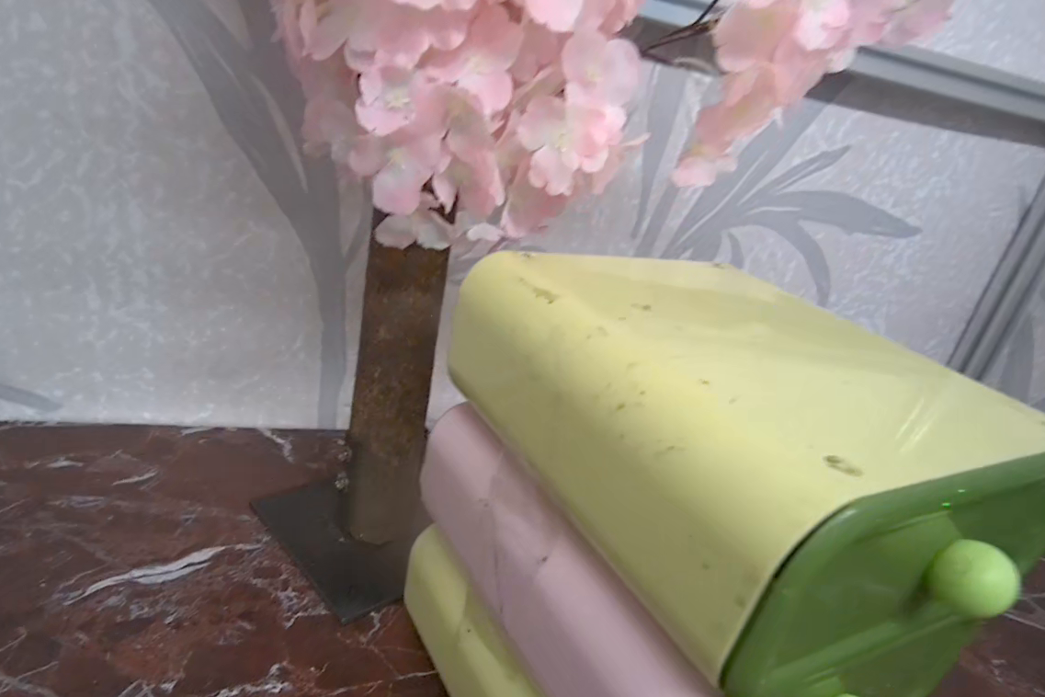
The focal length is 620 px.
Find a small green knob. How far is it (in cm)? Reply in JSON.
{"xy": [971, 577], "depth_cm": 19.7}
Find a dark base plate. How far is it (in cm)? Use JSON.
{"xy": [352, 570], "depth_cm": 43.6}
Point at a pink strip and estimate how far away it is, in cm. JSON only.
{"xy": [621, 689], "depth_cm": 21.9}
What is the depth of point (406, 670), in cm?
37.6
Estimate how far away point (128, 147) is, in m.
0.494
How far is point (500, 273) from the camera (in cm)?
28.3
